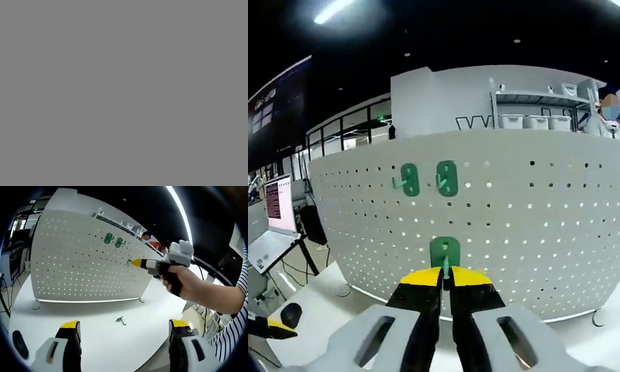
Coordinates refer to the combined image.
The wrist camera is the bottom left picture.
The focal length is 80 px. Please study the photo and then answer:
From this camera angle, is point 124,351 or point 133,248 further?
point 133,248

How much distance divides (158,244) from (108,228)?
14.698ft

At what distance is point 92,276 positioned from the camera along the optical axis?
0.33 metres

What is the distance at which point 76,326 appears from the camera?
0.253ft

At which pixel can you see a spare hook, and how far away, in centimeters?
(121, 320), 35.7 centimeters

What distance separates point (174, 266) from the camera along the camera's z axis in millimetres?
175

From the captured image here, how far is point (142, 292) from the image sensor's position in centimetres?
63.0

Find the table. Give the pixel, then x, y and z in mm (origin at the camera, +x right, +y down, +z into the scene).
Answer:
(97,341), at (-95, 204, 222)

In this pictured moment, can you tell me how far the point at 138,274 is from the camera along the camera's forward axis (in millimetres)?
487

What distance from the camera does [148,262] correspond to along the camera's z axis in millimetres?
211

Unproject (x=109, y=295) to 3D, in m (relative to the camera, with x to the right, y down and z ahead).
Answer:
(-0.081, 0.069, 0.443)

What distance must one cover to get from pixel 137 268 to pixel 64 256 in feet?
1.20

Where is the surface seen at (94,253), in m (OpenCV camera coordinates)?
(-0.112, -0.111, 0.283)

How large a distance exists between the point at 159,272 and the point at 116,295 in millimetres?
322

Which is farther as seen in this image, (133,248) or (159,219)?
(159,219)

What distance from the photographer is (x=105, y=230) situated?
0.26 metres

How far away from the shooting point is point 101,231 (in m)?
0.25

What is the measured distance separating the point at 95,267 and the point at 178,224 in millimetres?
3378

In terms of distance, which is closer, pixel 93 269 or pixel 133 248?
pixel 93 269
